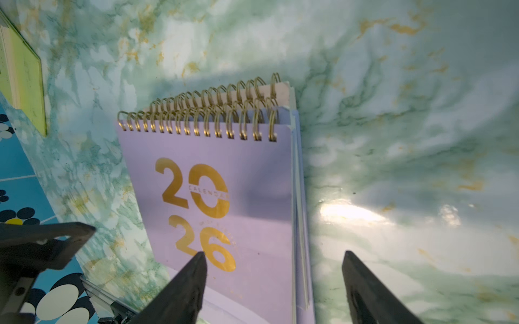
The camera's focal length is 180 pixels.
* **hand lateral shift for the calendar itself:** left: 39 mm
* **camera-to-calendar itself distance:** 118 mm
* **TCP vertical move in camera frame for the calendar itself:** up
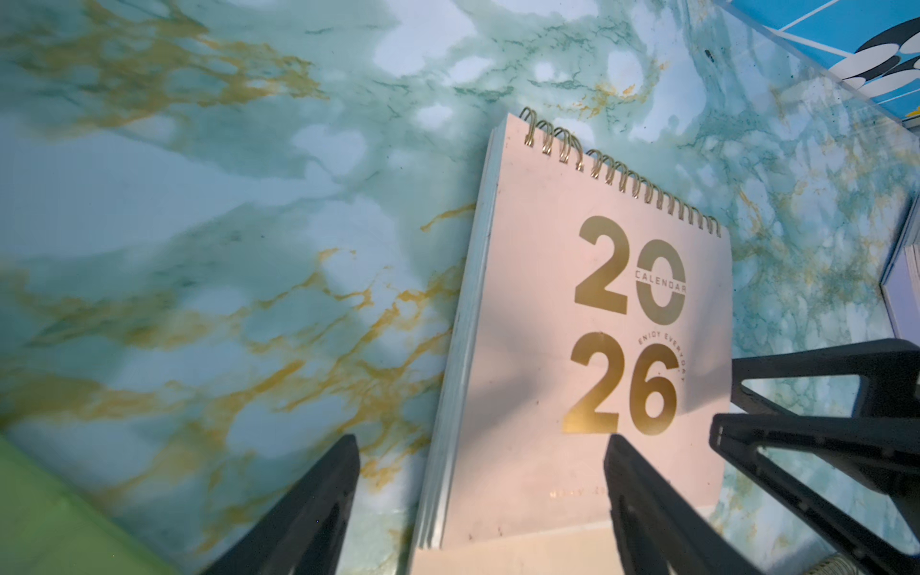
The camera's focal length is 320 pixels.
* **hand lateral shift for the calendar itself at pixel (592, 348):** right: 48 mm
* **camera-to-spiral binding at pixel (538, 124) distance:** 140 mm
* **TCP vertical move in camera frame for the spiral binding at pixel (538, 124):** up
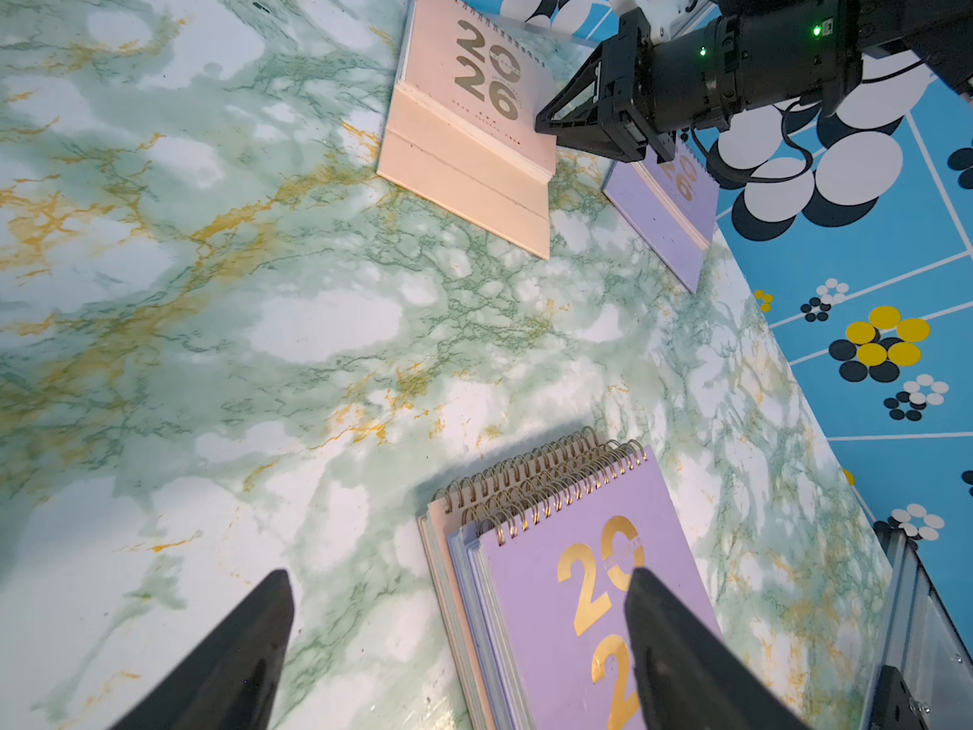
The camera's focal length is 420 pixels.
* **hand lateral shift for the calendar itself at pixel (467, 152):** right: 13 mm
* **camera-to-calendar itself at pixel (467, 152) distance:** 339 mm
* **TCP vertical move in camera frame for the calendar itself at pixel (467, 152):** up
